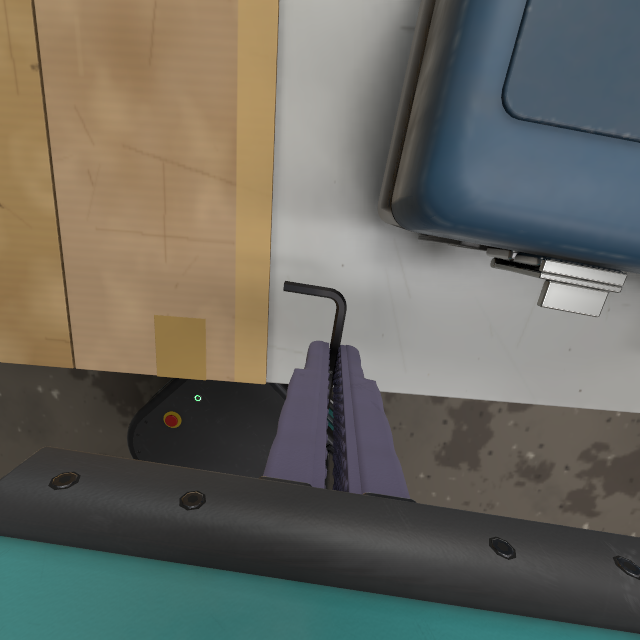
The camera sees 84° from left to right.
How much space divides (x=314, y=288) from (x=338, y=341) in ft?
0.11

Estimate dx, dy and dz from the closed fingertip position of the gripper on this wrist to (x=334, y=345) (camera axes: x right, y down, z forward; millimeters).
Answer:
(1, -10, -8)

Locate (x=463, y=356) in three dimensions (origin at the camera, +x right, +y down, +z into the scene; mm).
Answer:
(132, 34, 326)

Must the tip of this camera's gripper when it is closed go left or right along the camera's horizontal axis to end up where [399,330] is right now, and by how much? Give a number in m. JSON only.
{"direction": "right", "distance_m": 0.066}

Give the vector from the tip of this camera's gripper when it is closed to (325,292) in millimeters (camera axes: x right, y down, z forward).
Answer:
(-4, -40, -16)

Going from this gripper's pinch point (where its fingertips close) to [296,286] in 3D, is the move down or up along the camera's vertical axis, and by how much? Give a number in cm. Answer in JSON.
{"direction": "up", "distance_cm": 4.3}

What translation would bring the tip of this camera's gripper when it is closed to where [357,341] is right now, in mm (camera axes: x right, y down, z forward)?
(28, -5, 119)

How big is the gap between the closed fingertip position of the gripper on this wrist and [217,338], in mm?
158

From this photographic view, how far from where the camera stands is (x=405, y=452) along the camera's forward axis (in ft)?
4.06

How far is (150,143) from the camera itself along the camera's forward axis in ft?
0.94

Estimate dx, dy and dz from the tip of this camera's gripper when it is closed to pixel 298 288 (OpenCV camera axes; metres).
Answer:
(-0.018, -0.042, -0.016)

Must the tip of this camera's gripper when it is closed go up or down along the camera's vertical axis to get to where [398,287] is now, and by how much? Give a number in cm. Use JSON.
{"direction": "up", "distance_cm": 5.3}

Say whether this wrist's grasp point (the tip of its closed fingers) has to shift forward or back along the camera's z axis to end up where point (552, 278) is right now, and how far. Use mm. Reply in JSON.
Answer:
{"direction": "back", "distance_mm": 48}

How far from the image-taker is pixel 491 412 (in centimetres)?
118.4

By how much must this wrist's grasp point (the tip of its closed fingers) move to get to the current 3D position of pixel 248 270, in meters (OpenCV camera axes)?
(-0.069, -0.068, 0.103)

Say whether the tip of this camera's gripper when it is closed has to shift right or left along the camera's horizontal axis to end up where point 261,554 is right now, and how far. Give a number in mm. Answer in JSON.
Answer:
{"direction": "left", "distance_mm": 16}

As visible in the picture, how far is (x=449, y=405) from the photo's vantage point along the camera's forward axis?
1.18 meters

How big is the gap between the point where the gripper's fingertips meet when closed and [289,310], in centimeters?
12.4
